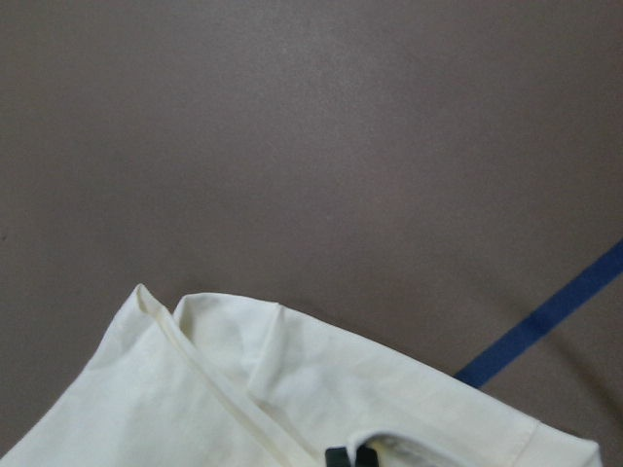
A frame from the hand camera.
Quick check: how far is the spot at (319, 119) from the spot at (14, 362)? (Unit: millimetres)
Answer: 187 mm
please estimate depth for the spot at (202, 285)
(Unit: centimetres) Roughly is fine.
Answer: 21 cm
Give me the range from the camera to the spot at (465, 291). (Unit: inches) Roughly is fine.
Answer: 8 in
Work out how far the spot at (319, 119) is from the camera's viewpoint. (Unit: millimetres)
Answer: 213 mm
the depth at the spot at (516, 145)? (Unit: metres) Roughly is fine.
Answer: 0.20 m
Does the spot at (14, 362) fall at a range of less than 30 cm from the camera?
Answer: yes
